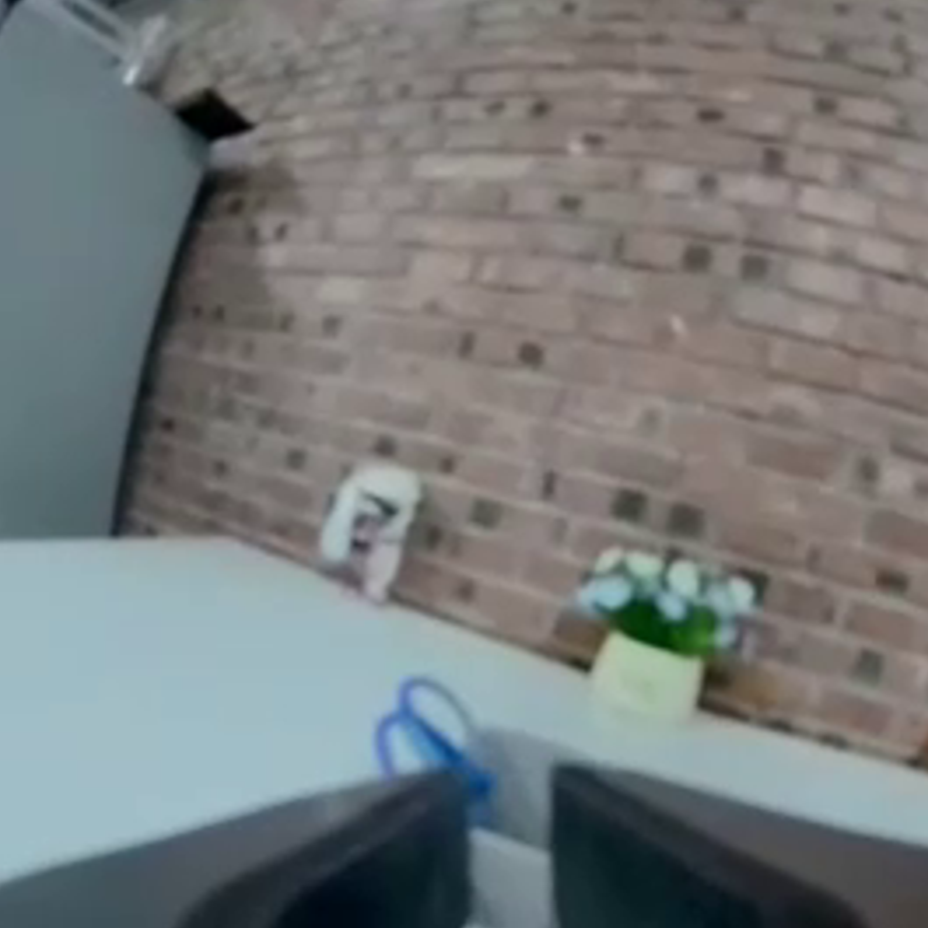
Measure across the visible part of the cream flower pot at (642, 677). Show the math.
Real size ~ 12.1 cm
Edge pixels: (593, 662), (697, 696)
Size in pixels = sqrt((697 - 593)**2 + (696 - 662)**2) = 109 px
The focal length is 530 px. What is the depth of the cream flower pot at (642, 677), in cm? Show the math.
Distance = focal length * real size / size in pixels = 530 * 12.1 / 109 = 58.8 cm
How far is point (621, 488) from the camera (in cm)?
67.5
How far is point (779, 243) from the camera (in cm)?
60.9
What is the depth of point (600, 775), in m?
0.10
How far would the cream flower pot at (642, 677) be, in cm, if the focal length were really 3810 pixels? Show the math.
Distance = focal length * real size / size in pixels = 3810 * 12.1 / 109 = 422.9 cm
